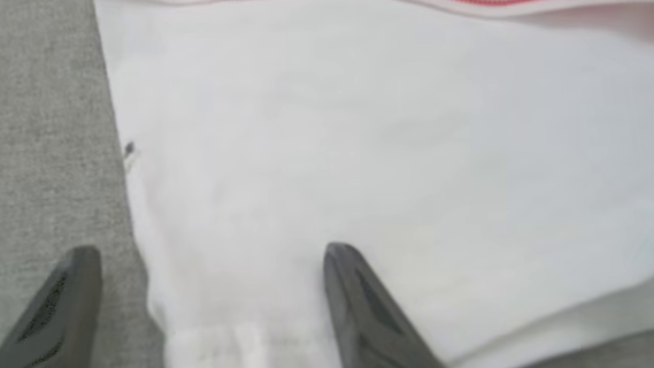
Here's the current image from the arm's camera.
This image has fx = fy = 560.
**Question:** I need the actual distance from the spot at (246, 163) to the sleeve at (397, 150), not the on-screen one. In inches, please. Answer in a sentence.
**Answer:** Taking depth into account, the spot at (246, 163) and the sleeve at (397, 150) are 1.2 inches apart.

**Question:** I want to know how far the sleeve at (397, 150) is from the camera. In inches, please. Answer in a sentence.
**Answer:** Along the camera's viewing axis, the sleeve at (397, 150) is 4.8 inches out.

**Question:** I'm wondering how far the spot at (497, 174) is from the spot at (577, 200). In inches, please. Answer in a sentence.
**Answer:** The straight-line distance between the spot at (577, 200) and the spot at (497, 174) is 0.6 inches.

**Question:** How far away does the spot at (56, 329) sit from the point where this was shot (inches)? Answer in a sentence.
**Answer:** In camera coordinates, the spot at (56, 329) has a depth of 2.9 inches.

